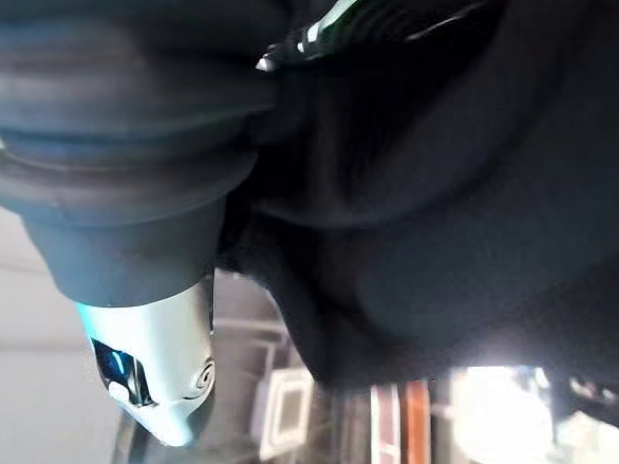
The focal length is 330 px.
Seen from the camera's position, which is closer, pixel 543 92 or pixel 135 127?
pixel 135 127

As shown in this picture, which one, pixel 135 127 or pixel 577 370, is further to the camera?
pixel 577 370

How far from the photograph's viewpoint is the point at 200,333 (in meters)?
0.090

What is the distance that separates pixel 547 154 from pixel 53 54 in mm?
106

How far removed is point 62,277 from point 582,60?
11.8 centimetres

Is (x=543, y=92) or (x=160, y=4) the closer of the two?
(x=160, y=4)

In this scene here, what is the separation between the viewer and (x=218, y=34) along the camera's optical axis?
62 millimetres

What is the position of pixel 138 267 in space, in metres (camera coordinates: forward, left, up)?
(0.070, 0.037, -0.008)

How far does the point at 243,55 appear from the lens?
67mm

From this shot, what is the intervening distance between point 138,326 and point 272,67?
0.235 feet

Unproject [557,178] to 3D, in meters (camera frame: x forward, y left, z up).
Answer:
(0.080, -0.058, 0.012)

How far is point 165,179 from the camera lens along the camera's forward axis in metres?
0.058

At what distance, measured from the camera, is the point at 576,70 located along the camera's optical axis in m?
0.069

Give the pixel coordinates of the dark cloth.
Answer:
(455,208)

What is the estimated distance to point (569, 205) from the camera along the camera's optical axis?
0.076 meters

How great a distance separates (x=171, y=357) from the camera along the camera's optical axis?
0.091 m

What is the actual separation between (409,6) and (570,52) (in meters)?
0.040

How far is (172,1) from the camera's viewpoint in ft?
0.188
